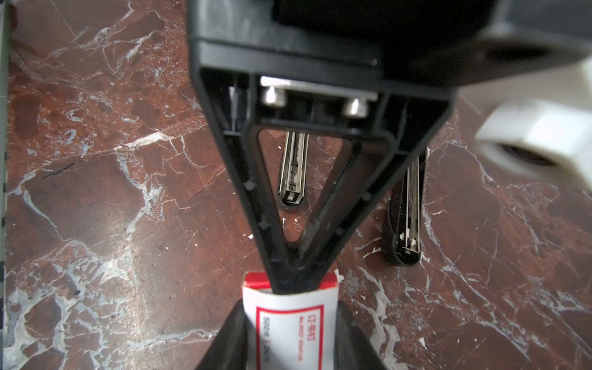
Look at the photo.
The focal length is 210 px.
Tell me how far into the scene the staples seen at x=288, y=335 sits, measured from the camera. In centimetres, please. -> 8 cm
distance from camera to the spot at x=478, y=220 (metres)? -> 0.26 m
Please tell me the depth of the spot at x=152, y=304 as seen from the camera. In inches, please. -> 6 in
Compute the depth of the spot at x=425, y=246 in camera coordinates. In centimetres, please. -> 23 cm
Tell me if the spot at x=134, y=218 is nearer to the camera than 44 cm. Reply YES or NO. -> YES
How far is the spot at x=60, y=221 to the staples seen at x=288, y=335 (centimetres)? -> 22 cm
